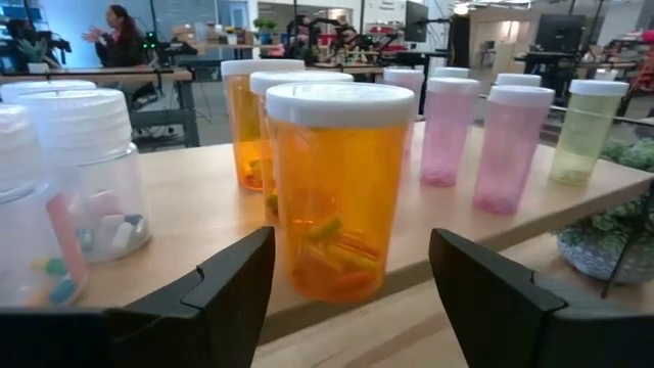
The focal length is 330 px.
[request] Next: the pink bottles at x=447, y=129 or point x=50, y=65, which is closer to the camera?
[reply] The pink bottles at x=447, y=129
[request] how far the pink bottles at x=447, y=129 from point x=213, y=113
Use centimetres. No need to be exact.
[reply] ~342 centimeters
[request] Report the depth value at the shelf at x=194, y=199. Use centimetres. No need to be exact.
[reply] ~18 centimeters
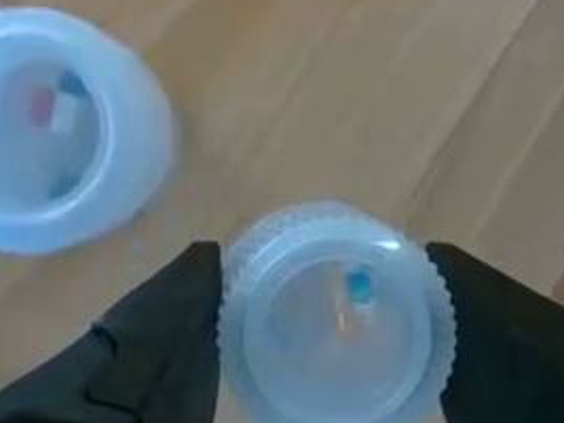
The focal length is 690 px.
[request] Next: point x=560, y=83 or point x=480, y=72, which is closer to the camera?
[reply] Point x=480, y=72
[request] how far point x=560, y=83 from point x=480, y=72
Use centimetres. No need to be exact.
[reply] ~17 centimeters
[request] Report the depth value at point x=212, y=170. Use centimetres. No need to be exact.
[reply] ~15 centimeters
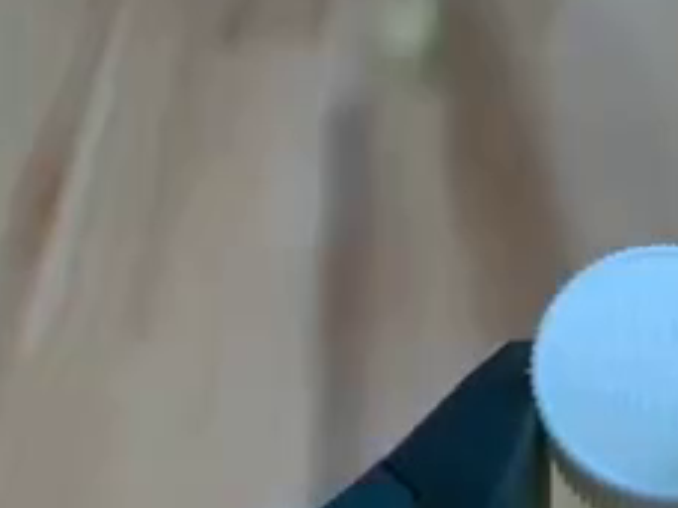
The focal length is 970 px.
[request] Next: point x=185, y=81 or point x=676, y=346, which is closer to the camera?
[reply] Point x=676, y=346
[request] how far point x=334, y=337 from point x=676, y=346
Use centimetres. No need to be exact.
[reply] ~22 centimeters
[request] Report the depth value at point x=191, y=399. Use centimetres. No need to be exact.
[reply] ~30 centimeters
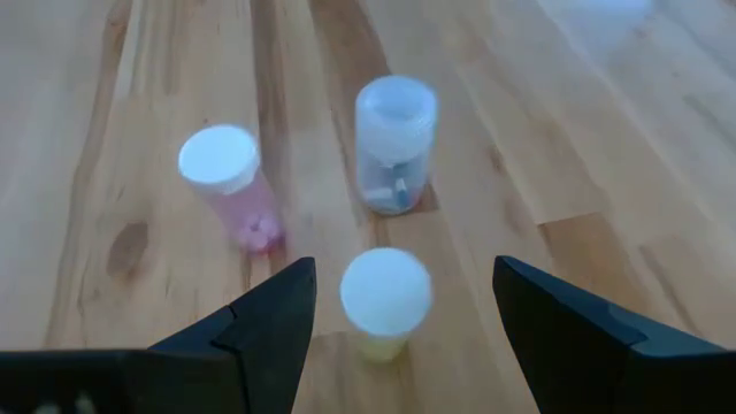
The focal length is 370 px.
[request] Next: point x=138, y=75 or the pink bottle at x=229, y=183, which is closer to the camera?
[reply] The pink bottle at x=229, y=183
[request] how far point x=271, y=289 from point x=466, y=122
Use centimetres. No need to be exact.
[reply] ~17 centimeters
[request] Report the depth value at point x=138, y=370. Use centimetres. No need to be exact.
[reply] ~4 centimeters
